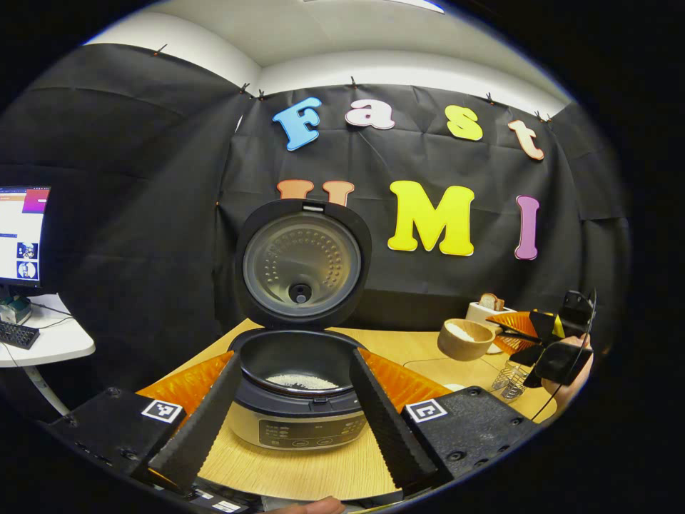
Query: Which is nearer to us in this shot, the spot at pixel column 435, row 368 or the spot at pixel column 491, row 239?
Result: spot at pixel column 435, row 368
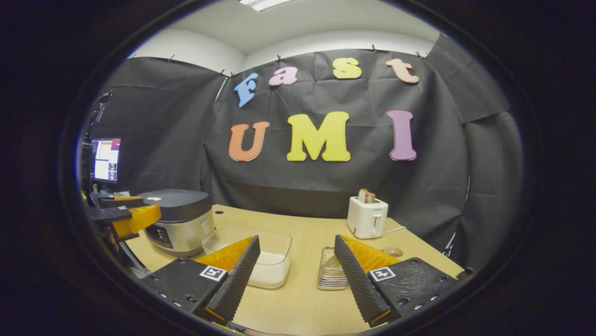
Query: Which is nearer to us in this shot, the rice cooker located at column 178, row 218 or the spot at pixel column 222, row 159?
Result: rice cooker located at column 178, row 218
